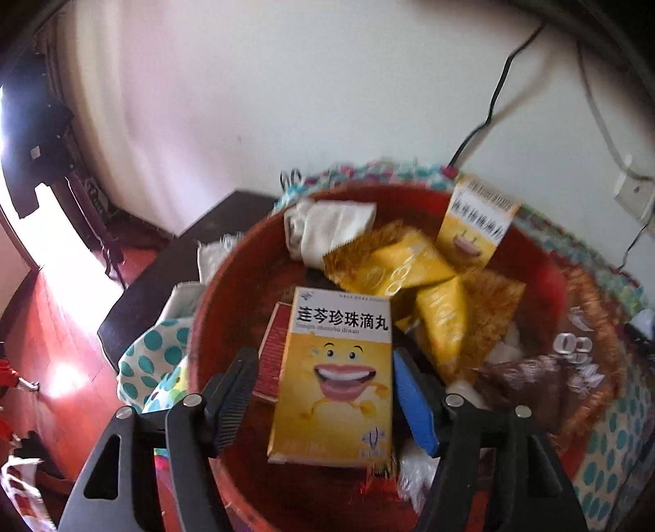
Depth of the point at (434,310) from the viewer?
A: 5.9 cm
B: 13.0 cm
=> B
For this photo, is the point at (311,70) or the point at (475,197) closer to the camera?
A: the point at (475,197)
B: the point at (311,70)
=> A
camera distance: the point at (214,394) less than the point at (384,165)?
A: Yes
B: No
=> A
What's the as-the-crow-flies distance from the point at (355,441) to the point at (475,197)?
A: 17.1 cm
B: 32.2 cm
=> A
How big is the depth gap between the point at (277,357) and the point at (355,441)?
A: 3.0 cm
B: 5.0 cm
=> B
Can you measure the point at (214,394) to the point at (311,70)?
A: 98.2 cm
B: 143.5 cm
C: 67.2 cm
D: 46.0 cm
=> D
